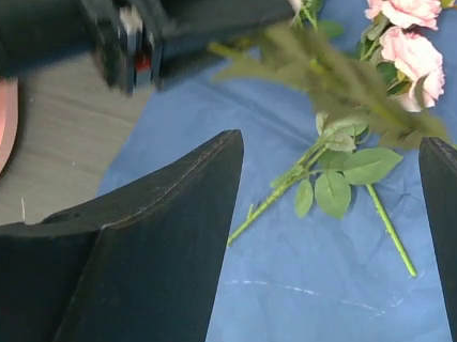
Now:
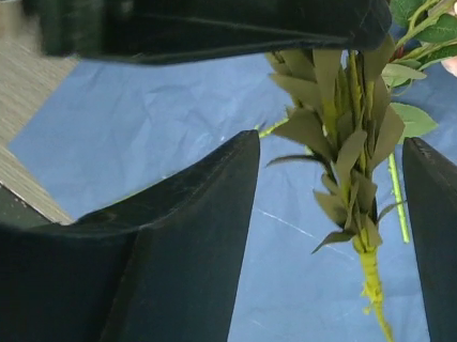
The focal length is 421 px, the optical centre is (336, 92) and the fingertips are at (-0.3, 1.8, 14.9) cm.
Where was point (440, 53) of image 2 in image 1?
[386, 95]
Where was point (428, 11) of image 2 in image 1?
[367, 64]
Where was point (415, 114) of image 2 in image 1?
[381, 154]
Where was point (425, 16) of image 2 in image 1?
[366, 69]
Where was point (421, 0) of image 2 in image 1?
[359, 57]
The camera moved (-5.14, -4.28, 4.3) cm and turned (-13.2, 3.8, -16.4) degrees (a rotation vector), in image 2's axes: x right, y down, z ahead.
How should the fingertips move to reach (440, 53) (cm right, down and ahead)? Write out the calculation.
Same point in image 1: (386, 95)
Lens distortion: small
With the camera's turn undone = (386, 95) rotated by (13.2, -3.8, 16.4) degrees = (370, 8)
Parallax in x = 370 - 440 = -70 px
Pixels from centre = 370 - 336 = 34 px
Depth = (focal length · move right - pixels from centre · move ahead) / parallax = (421 · (-5.14) - 34 · 4.3) / (-70) = (-2163.94 - 146.2) / (-70) = -2310.14 / (-70) = 33.0 cm
Right of the camera = (x - centre x) · depth / focal length = (440 - 336) · 33.0 / 421 = 8.2 cm
Down from the camera = (y - centre y) · depth / focal length = (53 - 92) · 33.0 / 421 = -3.1 cm
Offset = (right, down, depth) - fingertips = (8.2, -3.1, 33.0) - (-0.3, 1.8, 14.9) = (8.5, -4.9, 18.1) cm
Between the fingers? no
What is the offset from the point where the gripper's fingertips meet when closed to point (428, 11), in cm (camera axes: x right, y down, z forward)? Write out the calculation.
Same point in image 1: (367, 64)
Lens distortion: small
With the camera's turn undone = (367, 64) rotated by (13.2, -3.8, 16.4) degrees = (361, -29)
Parallax in x = 361 - 428 = -67 px
Pixels from centre = 361 - 336 = 25 px
Depth = (focal length · move right - pixels from centre · move ahead) / parallax = (421 · (-5.14) - 25 · 4.3) / (-67) = (-2163.94 - 107.5) / (-67) = -2271.44 / (-67) = 33.9 cm
Right of the camera = (x - centre x) · depth / focal length = (428 - 336) · 33.9 / 421 = 7.4 cm
Down from the camera = (y - centre y) · depth / focal length = (11 - 92) · 33.9 / 421 = -6.5 cm
Offset = (right, down, depth) - fingertips = (7.4, -6.5, 33.9) - (-0.3, 1.8, 14.9) = (7.7, -8.3, 19.0) cm
Between the fingers? no
